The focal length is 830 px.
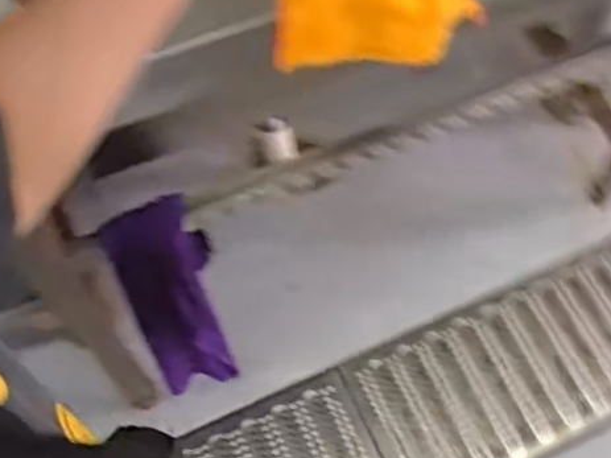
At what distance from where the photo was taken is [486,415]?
52.65 inches

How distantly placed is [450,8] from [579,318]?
80.4 cm

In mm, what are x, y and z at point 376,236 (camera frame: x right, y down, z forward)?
(137, 15, 1566)

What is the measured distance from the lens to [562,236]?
5.015 ft

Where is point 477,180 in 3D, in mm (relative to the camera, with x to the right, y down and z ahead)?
(324, -92, 1537)

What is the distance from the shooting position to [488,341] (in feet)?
4.617

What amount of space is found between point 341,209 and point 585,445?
1.999 ft

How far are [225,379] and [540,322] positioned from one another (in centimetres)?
54.7

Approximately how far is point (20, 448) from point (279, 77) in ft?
2.668

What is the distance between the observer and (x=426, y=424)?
1.345m

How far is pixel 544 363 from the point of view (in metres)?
1.387

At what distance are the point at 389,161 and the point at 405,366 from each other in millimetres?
384

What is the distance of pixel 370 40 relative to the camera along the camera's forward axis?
79.4 cm

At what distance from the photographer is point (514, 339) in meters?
1.400

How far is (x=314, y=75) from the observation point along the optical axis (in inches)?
41.53

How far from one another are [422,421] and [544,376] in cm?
22.6

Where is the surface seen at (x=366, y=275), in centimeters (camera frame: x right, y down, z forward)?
(11.6, 8.7, 155.5)

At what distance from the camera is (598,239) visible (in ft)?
4.981
